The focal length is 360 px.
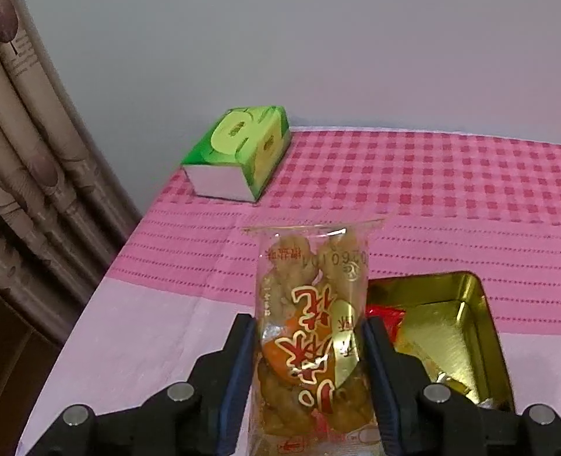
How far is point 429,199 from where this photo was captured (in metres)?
0.38

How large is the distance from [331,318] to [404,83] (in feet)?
1.36

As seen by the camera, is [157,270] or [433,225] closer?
[433,225]

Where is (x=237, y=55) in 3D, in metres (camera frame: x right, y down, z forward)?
(-0.067, -0.252, 0.480)

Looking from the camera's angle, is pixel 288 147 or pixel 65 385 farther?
pixel 288 147

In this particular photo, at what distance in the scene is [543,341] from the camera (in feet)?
0.77

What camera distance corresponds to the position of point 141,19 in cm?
47.3

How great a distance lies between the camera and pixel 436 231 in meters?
0.35

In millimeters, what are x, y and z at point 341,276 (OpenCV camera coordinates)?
(20, 16, 116)

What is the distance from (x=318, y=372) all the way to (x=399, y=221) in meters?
0.29

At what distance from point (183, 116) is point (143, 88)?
0.10 m

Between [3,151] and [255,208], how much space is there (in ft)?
1.89

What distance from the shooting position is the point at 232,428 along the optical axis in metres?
0.08

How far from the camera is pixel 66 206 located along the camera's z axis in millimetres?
728

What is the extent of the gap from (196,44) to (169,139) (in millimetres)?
228

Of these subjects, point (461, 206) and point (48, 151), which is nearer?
point (461, 206)

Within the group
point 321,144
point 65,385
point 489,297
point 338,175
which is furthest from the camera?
point 321,144

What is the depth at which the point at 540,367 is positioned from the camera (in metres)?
0.22

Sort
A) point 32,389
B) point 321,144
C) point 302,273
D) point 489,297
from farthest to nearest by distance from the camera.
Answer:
1. point 32,389
2. point 321,144
3. point 489,297
4. point 302,273

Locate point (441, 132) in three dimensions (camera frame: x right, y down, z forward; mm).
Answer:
(227, -137, 459)

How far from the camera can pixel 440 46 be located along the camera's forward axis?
370mm

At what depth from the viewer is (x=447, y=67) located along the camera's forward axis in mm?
388

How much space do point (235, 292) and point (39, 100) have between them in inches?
25.17
